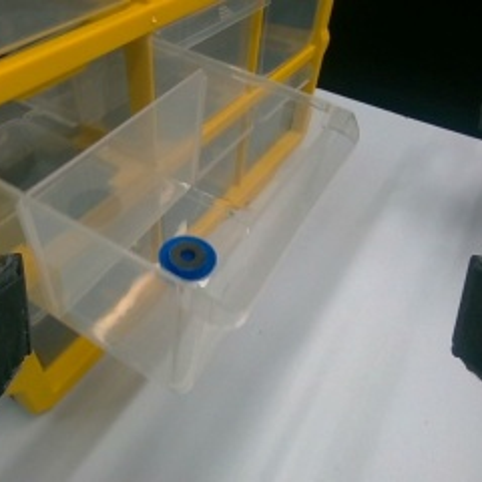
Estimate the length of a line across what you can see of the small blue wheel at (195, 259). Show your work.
True size ≈ 2.8 cm
Edge pixels: (159, 259), (215, 259)
Size in pixels = 215 − 159 = 56 px
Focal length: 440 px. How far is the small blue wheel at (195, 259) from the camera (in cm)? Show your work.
Depth = focal length × true size ÷ size in pixels = 440 × 2.8 ÷ 56 = 22.0 cm
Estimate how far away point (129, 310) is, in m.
0.149
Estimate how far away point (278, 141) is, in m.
0.211
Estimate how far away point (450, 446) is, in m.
0.283
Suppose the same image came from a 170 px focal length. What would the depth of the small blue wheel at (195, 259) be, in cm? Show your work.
Depth = focal length × true size ÷ size in pixels = 170 × 2.8 ÷ 56 = 8.5 cm
